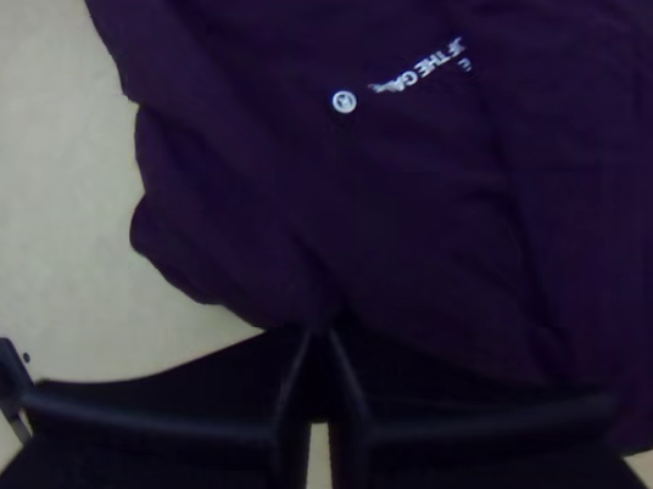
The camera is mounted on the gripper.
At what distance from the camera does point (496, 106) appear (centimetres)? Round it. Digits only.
16

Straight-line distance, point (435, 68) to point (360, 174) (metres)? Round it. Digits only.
0.06

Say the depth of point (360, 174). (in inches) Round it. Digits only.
7

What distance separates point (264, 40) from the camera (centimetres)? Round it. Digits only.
18

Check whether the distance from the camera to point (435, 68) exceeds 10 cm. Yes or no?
Yes

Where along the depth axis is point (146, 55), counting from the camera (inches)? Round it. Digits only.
7

